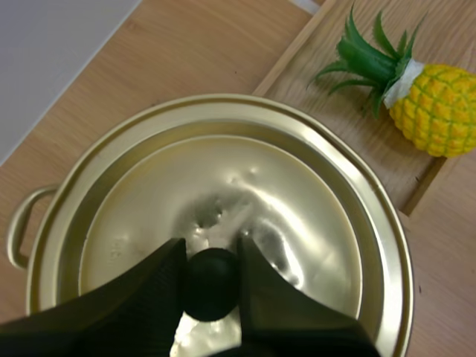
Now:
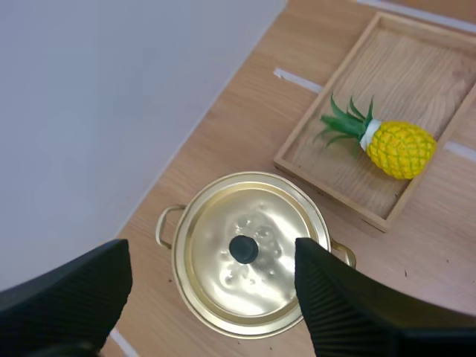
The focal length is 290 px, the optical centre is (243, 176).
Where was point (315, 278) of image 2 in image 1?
on the gripper
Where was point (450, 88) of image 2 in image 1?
out of view
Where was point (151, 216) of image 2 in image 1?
[20, 193]
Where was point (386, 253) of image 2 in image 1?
hidden
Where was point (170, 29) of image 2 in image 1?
out of view
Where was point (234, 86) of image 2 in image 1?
out of view
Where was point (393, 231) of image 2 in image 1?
[406, 229]
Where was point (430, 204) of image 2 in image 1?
[455, 193]
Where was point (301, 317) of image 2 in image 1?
out of view
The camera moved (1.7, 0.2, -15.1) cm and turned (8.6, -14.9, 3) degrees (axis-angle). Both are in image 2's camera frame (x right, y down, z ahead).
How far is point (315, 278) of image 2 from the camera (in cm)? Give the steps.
Match in image 1: it moves with the camera, so can't triangulate
Estimated depth ~ 9.1 cm
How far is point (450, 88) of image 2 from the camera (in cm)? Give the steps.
Match in image 1: out of view, so can't triangulate
Estimated depth ~ 35.6 cm
